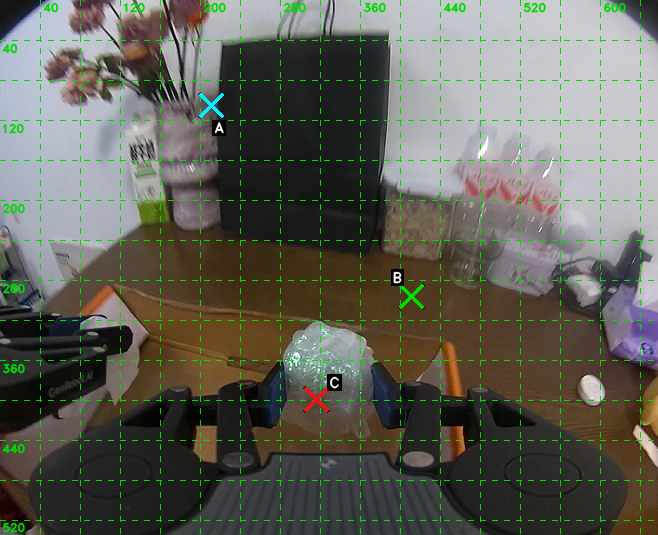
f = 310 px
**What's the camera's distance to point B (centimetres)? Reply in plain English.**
I'd estimate 38.3cm.

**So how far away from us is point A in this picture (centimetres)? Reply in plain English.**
About 38.6cm from the camera.

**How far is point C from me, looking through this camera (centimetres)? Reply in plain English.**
Its depth is about 12.7cm.

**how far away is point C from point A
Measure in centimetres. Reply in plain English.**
46.8cm

